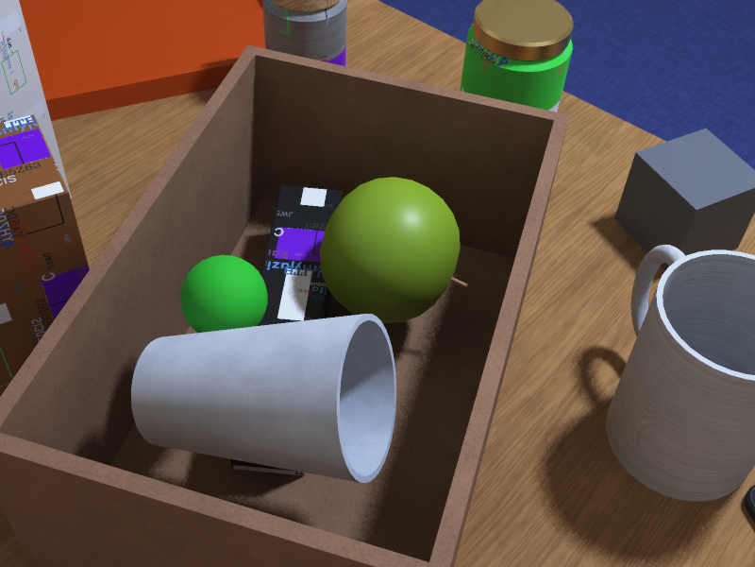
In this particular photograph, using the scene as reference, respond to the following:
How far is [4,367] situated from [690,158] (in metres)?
0.438

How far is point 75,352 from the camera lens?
1.433 ft

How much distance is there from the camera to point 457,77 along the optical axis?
0.767 m

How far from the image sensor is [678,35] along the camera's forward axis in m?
2.134

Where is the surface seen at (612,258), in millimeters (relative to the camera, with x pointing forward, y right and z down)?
(636, 160, -17)

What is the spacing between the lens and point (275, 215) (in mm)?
583

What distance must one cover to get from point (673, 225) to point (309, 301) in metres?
0.246

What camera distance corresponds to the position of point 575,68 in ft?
6.656

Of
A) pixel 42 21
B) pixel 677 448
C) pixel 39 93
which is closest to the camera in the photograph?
pixel 677 448

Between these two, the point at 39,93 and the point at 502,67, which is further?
the point at 502,67

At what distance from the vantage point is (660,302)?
461 mm

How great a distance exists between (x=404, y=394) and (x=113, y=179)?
0.273 m

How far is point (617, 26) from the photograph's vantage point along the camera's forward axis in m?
2.146

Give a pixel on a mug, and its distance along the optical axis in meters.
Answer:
(680, 393), 0.459 meters

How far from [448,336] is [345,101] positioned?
0.158 metres

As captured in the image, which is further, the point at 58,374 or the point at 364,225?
the point at 364,225

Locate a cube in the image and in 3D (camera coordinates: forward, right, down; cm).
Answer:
(688, 196), at (59.1, 19.6, -5.5)

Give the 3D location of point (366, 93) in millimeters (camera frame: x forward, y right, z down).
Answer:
(566, -7, -115)

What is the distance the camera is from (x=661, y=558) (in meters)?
0.491
